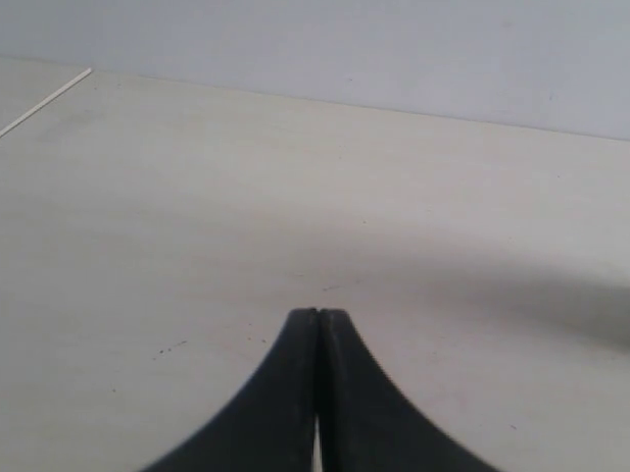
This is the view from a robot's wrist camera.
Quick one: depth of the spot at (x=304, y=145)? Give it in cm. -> Around 53.7 cm
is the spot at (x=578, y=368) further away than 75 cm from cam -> No
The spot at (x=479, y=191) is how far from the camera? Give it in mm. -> Around 497 mm
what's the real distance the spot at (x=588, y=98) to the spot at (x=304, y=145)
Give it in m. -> Around 0.345 m
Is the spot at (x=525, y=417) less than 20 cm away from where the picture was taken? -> No
